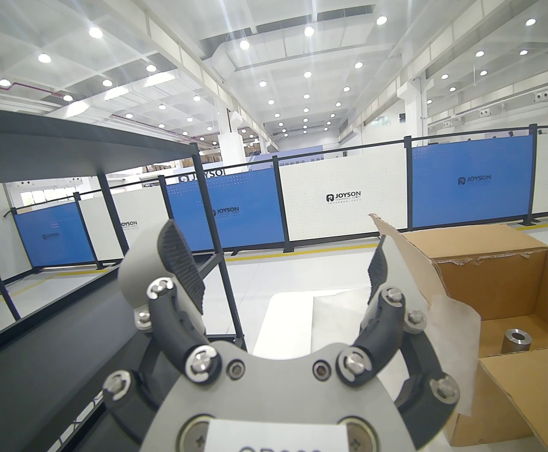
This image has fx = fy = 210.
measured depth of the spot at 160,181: 2.45 meters
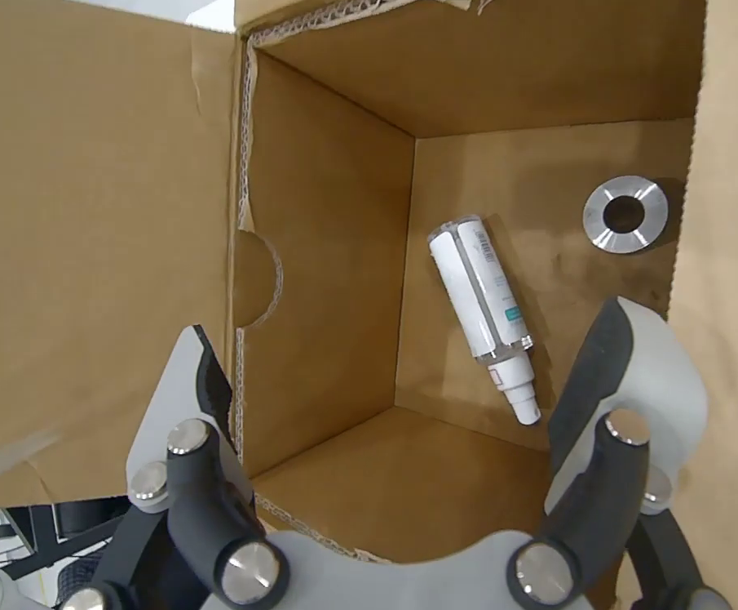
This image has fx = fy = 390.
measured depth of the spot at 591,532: 0.07 meters
